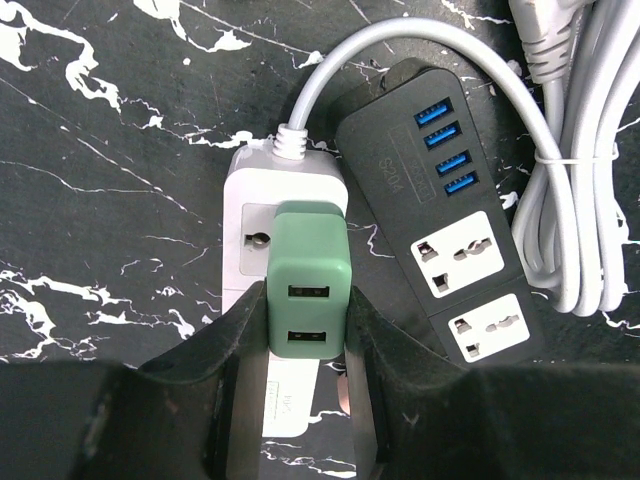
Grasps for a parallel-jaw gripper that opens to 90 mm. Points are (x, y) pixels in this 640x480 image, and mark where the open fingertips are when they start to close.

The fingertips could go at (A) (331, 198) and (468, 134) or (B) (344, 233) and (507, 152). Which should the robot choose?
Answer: B

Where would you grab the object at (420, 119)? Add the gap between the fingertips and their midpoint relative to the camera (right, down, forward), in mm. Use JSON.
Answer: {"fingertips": [[367, 239], [496, 178]], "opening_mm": 65, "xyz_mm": [55, -15, 184]}

